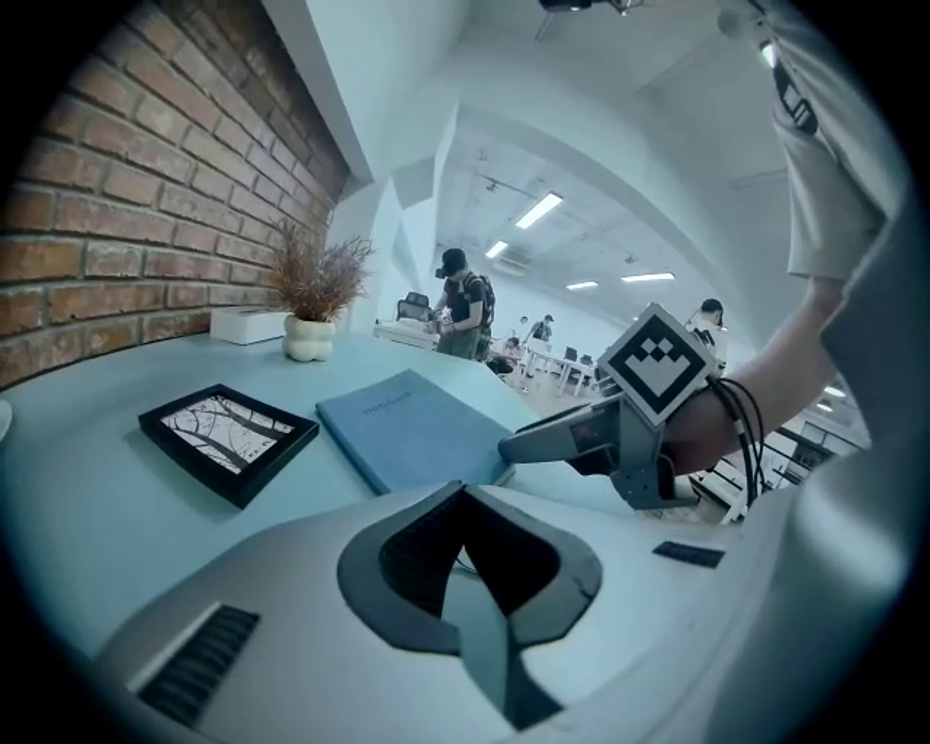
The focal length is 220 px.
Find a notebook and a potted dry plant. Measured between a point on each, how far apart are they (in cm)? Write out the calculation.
Notebook: at (409, 435), depth ≈ 22.5 cm
Potted dry plant: at (314, 278), depth ≈ 32.9 cm
Difference across the image ≈ 31.5 cm
Depth difference = 32.9 - 22.5 = 10.4 cm
Distance = √(difference across the image² + depth difference²) = √(31.5² + 10.4²) = 33.2 cm
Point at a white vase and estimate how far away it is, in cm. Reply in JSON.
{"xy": [308, 342], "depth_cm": 36.5}
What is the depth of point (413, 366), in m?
0.581
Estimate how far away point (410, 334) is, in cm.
138.4
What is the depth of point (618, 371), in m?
0.136
